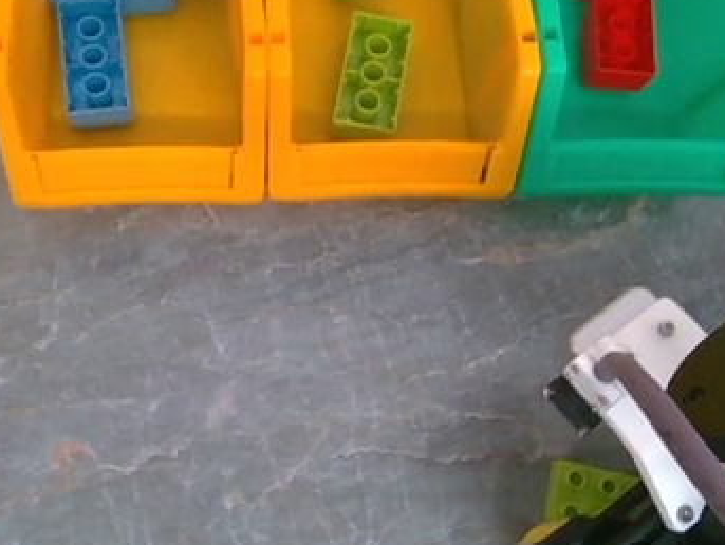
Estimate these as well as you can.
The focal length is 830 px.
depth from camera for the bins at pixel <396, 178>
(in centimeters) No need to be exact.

41 centimeters

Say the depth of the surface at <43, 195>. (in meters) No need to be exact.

0.38 meters

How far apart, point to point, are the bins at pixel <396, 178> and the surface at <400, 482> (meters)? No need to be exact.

0.15 meters

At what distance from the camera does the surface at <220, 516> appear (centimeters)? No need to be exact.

38 centimeters

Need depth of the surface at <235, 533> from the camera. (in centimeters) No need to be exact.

38 centimeters

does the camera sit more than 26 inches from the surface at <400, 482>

No

